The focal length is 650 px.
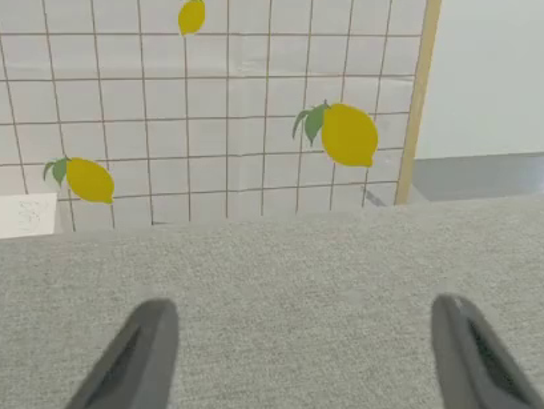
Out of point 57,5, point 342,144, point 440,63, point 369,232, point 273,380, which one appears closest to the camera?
point 273,380

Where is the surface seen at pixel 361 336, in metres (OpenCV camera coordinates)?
(0.034, 0.050, 0.246)

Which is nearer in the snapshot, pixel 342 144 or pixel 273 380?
pixel 273 380

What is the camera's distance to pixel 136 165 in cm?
83.0

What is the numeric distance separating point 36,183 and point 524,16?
2.541 ft

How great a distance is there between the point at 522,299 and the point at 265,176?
2.040 feet

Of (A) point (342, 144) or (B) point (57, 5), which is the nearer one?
(B) point (57, 5)

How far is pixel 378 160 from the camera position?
2.986 ft

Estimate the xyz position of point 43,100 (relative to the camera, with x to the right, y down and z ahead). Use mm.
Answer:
(-262, -118, 765)

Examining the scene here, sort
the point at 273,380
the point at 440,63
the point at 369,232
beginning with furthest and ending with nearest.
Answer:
the point at 440,63 → the point at 369,232 → the point at 273,380

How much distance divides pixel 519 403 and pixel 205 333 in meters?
0.168

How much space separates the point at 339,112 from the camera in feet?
2.831

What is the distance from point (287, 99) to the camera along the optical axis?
837 mm

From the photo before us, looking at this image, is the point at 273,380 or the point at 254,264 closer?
the point at 273,380

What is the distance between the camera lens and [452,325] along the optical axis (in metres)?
0.106

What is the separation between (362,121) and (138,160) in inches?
11.57

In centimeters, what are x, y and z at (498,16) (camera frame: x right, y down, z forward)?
(35.0, -29.0, 104.3)

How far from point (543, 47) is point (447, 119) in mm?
190

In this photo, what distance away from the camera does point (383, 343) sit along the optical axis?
24.4 cm

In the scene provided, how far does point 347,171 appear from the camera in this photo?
0.907 m

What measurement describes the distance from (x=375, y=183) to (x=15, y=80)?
47.9cm

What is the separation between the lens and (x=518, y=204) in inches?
14.50

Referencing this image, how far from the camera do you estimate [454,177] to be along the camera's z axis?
3.928 ft
